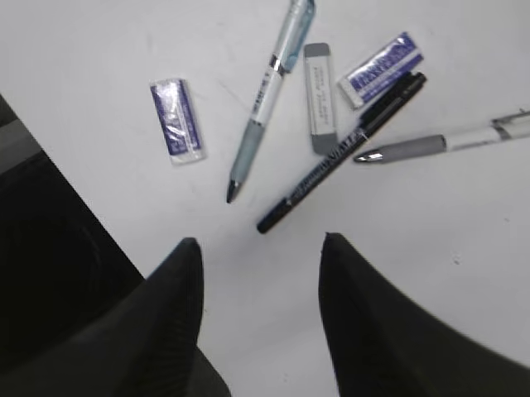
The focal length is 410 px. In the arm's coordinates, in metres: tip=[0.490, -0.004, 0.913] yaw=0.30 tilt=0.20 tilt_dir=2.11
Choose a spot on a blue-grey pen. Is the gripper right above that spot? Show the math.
Blue-grey pen: pixel (269, 92)
Going straight down, the gripper lands at: (269, 174)
Gap right in the picture ≈ 0.000 m
Gap up in the picture ≈ 0.050 m
Picture right, in the arm's axes = (cos(yaw), sin(yaw)) = (cos(0.30), sin(0.30)) = (0.955, 0.296)
Picture up, in the arm's axes = (-sin(yaw), cos(yaw)) = (-0.296, 0.955)
Move = gap right × picture right + gap up × picture up = 0.000 × (0.955, 0.296) + 0.050 × (-0.296, 0.955) = (-0.015, 0.048) m
Goal = tip + move = (0.490, -0.004) + (-0.015, 0.048) = (0.475, 0.044) m
Length of the move = √((-0.015)² + 0.048²) = 0.050 m
Lined up (within 0.02 m)? 0.050 ≥ 0.02, so no
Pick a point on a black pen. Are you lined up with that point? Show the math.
Black pen: pixel (344, 152)
Going straight down, the gripper lands at: (269, 174)
Gap right in the picture ≈ 0.045 m
Gap up in the picture ≈ 0.014 m
Picture right, in the arm's axes = (cos(yaw), sin(yaw)) = (cos(0.30), sin(0.30)) = (0.955, 0.296)
Picture up, in the arm's axes = (-sin(yaw), cos(yaw)) = (-0.296, 0.955)
Move = gap right × picture right + gap up × picture up = 0.045 × (0.955, 0.296) + 0.014 × (-0.296, 0.955) = (0.039, 0.027) m
Goal = tip + move = (0.490, -0.004) + (0.039, 0.027) = (0.529, 0.023) m
Length of the move = √(0.039² + 0.027²) = 0.047 m
Lined up (within 0.02 m)? 0.047 ≥ 0.02, so no
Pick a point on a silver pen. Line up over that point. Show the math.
Silver pen: pixel (447, 143)
Going straight down, the gripper lands at: (269, 174)
Gap right in the picture ≈ 0.109 m
Gap up in the picture ≈ 0.020 m
Picture right, in the arm's axes = (cos(yaw), sin(yaw)) = (cos(0.30), sin(0.30)) = (0.955, 0.296)
Picture up, in the arm's axes = (-sin(yaw), cos(yaw)) = (-0.296, 0.955)
Move = gap right × picture right + gap up × picture up = 0.109 × (0.955, 0.296) + 0.020 × (-0.296, 0.955) = (0.098, 0.051) m
Goal = tip + move = (0.490, -0.004) + (0.098, 0.051) = (0.588, 0.047) m
Length of the move = √(0.098² + 0.051²) = 0.110 m
Lined up to begin with (within 0.02 m)? 0.110 ≥ 0.02, so no
